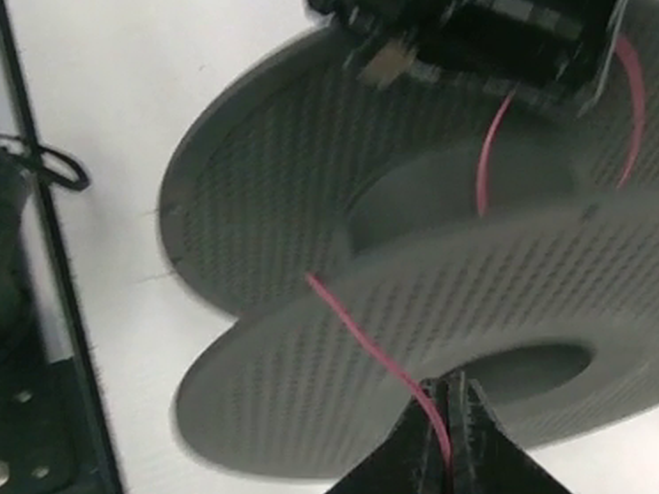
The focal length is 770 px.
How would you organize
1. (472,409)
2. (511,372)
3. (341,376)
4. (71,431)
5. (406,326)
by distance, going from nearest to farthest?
(472,409) < (406,326) < (341,376) < (511,372) < (71,431)

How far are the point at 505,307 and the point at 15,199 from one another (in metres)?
0.231

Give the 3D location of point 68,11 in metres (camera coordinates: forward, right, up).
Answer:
(0.516, -0.158, 0.145)

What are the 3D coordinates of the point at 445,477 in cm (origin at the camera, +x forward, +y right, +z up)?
(9.2, 1.4, -2.8)

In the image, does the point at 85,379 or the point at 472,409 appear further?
the point at 85,379

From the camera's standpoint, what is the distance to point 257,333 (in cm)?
17.6

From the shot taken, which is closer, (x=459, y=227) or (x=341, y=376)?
(x=459, y=227)

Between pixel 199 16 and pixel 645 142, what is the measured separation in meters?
0.366

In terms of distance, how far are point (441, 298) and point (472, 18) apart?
0.197 feet

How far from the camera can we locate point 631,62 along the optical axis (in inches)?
7.60

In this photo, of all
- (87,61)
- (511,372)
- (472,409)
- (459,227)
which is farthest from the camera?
(87,61)

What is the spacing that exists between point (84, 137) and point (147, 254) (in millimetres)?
84

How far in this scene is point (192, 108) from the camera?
0.493 m

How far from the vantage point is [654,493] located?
404 millimetres

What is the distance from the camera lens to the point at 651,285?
0.583 feet

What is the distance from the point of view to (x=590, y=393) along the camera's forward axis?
9.79 inches

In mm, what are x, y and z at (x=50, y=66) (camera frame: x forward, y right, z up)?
(498, -163, 107)

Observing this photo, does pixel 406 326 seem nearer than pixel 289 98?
Yes

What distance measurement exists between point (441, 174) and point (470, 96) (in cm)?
2.5

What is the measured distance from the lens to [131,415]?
0.407 metres

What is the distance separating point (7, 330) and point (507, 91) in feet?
1.015

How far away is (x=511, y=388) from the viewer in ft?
0.781

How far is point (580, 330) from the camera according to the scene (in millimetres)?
194
